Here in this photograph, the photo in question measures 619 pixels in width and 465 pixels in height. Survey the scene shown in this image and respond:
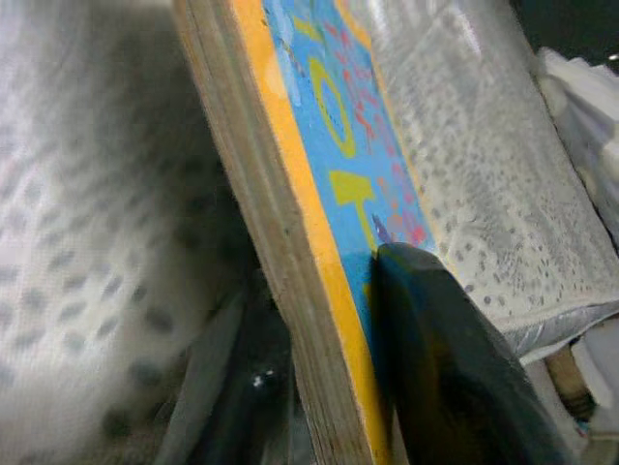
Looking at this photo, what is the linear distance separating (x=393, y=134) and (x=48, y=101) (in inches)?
5.99

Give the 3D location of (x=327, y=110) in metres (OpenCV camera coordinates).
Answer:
(0.005, -0.032, 0.106)

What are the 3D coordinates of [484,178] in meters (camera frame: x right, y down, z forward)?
(0.141, -0.042, 0.317)

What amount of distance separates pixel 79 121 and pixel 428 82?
290 mm

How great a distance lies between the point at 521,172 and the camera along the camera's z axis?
0.403m

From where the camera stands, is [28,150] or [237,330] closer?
[237,330]

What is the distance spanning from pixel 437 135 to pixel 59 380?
27.4 cm

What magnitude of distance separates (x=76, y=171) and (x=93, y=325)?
1.51 inches

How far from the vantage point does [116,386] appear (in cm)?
8.4

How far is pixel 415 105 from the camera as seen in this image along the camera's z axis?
0.943 ft

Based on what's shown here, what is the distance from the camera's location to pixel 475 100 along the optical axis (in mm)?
396

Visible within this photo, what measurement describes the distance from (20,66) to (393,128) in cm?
15.9

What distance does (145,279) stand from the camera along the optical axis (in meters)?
0.097

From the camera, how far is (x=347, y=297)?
7.5 centimetres

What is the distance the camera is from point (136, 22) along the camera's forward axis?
12.5cm

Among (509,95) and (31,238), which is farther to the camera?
(509,95)

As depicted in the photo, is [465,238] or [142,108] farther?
[465,238]

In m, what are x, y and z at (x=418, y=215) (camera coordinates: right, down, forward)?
(0.053, -0.007, 0.193)

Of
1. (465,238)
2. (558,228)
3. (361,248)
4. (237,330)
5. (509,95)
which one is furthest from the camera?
(509,95)

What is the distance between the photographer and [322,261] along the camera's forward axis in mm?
70

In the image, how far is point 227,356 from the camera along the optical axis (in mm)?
65

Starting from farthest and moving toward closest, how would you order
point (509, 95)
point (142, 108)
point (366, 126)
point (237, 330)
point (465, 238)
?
point (509, 95) → point (465, 238) → point (366, 126) → point (142, 108) → point (237, 330)

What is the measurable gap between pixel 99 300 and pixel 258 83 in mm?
60
